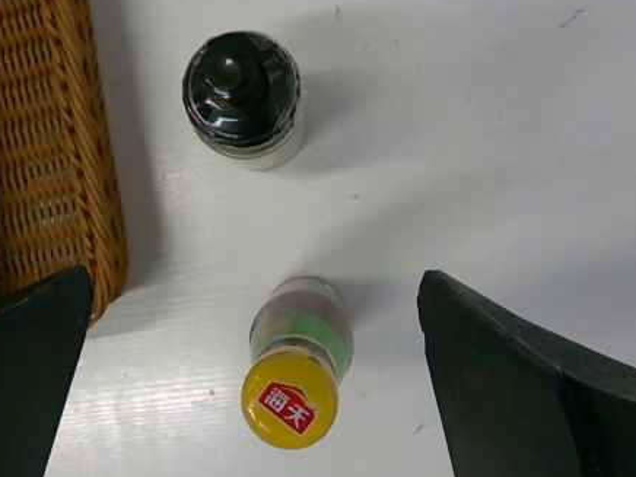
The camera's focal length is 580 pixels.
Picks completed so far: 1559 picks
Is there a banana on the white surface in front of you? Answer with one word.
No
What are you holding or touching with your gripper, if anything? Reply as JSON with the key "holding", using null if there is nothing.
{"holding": null}
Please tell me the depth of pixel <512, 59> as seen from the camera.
373 mm
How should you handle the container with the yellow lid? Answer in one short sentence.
Grip it gently around its body and keep it upright so it doesn't tip over.
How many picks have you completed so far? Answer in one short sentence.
I have completed 1559 picks so far.
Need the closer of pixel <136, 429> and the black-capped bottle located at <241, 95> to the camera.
The black-capped bottle located at <241, 95>
